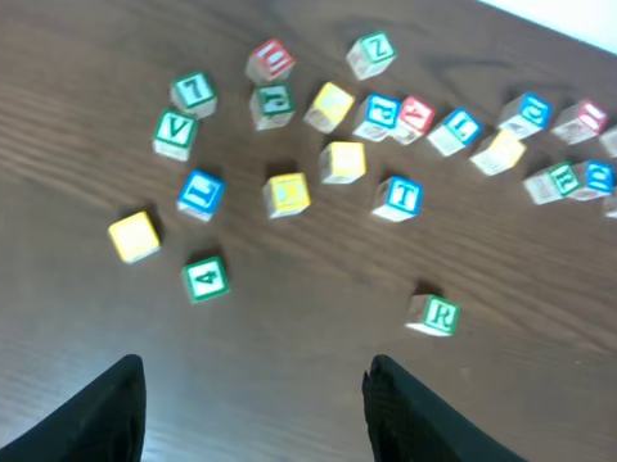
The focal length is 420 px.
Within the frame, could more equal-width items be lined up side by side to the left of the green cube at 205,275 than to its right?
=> No.
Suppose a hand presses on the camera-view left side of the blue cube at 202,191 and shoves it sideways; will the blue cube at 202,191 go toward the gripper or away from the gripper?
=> Toward the gripper.
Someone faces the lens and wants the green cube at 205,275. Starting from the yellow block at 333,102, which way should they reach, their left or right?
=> Right.
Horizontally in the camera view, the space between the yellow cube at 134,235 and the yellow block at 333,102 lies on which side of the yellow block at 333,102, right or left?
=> Left.
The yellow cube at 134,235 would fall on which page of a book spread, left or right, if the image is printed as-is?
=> Left.
